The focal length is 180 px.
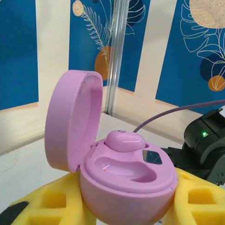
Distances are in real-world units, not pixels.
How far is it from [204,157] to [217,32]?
58.3 centimetres

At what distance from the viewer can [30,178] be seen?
493mm

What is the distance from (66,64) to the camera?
68.5cm

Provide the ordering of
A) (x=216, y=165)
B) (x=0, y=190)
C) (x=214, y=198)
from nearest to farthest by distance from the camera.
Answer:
(x=214, y=198)
(x=216, y=165)
(x=0, y=190)

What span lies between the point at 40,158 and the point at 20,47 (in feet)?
1.07

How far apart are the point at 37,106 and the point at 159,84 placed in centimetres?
50.1

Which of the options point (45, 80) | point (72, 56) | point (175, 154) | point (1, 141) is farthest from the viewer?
point (72, 56)

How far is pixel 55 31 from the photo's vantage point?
0.60 metres

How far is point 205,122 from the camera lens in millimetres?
265

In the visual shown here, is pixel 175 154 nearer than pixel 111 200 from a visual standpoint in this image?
No

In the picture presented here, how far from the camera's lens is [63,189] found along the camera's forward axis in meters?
0.07

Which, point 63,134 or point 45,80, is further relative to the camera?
point 45,80

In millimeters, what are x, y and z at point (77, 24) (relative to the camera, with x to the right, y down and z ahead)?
(-124, -315, 665)

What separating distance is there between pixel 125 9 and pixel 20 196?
30.99 inches

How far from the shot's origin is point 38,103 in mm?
643

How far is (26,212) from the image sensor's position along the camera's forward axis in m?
0.06

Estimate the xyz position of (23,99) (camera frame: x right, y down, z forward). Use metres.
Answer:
(-0.277, -0.040, 0.594)

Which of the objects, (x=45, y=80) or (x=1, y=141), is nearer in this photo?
(x=1, y=141)

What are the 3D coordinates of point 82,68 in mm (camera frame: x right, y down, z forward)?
(-120, -178, 759)

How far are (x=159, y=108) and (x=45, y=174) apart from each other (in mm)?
541

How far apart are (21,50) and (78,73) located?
545 millimetres

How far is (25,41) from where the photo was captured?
1.773 feet

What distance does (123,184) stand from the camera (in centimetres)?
6.6
